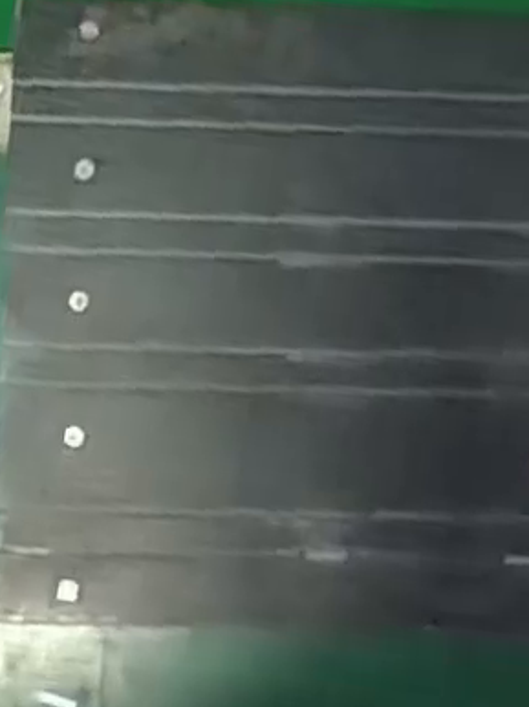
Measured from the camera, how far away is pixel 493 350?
1.483ft

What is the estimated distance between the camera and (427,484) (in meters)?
0.443

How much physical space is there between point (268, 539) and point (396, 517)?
5.0 centimetres

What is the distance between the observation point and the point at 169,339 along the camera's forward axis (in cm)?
44.9

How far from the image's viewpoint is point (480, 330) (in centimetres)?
45.3

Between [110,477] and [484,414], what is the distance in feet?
0.480

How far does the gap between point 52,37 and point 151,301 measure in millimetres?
115

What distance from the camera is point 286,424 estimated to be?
447 millimetres

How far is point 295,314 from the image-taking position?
0.451 m

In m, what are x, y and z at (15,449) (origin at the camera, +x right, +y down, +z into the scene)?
(-0.096, 0.037, 0.435)

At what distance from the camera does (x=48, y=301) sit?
0.442m

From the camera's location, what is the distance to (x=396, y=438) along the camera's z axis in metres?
0.445

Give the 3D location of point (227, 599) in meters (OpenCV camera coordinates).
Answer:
(-0.014, 0.094, 0.442)

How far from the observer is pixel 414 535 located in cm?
44.2

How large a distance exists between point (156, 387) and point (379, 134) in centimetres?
13.7

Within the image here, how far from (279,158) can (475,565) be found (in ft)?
0.580

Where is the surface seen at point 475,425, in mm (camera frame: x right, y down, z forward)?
(81, 28, 447)

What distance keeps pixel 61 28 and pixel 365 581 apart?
0.820ft
